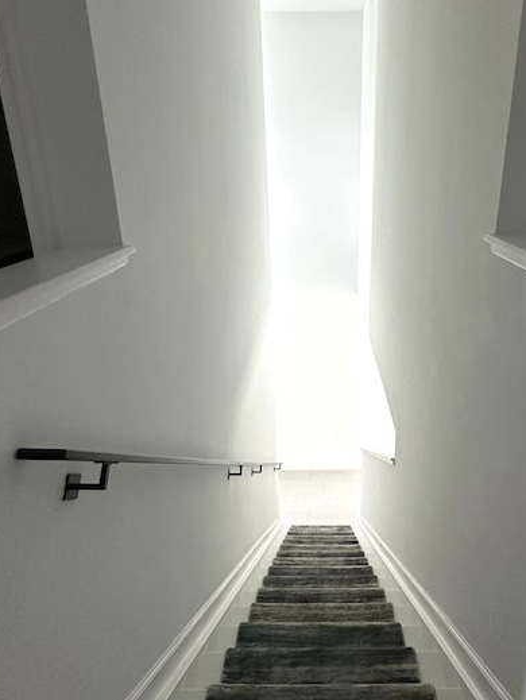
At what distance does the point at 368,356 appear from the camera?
5.78 m

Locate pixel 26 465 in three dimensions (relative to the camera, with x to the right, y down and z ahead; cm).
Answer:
(-47, 23, 111)

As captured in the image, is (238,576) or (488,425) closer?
(488,425)

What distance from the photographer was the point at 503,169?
4.49ft

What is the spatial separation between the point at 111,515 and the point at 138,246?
2.59 ft

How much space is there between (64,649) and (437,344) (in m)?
1.83

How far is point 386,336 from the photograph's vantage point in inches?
164

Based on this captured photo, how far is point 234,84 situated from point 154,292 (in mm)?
2142

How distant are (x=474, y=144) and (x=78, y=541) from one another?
1.68m

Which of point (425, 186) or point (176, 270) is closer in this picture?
point (176, 270)

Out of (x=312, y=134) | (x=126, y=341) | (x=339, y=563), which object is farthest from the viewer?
(x=312, y=134)

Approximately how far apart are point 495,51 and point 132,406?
60.3 inches

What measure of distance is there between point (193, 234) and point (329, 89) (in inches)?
173

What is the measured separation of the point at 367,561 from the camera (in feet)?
13.2

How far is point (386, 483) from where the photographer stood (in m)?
4.17

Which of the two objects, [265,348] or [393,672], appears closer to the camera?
[393,672]

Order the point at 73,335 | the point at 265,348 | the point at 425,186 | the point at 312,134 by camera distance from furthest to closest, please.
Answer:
the point at 312,134 > the point at 265,348 > the point at 425,186 > the point at 73,335

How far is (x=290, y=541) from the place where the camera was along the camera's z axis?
5.11m

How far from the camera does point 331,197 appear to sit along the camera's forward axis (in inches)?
248

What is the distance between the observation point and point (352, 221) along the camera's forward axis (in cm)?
641

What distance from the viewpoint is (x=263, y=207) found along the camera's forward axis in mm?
4886

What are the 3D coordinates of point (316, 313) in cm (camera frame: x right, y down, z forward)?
(75, -52, 701)

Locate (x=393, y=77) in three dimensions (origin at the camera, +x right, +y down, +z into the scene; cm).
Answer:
(94, -197, 350)
